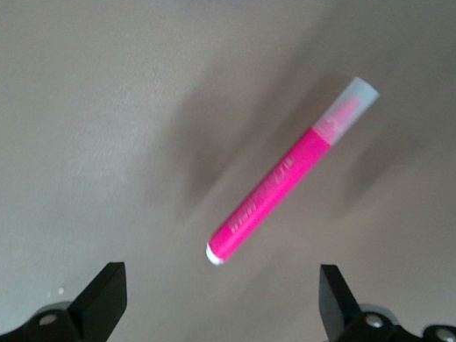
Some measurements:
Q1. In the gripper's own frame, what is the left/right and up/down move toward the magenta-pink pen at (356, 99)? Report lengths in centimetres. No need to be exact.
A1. right: 7 cm; up: 8 cm

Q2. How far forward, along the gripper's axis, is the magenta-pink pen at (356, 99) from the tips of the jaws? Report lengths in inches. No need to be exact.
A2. about 1 in

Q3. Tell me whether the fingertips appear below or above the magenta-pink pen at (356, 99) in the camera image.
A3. below

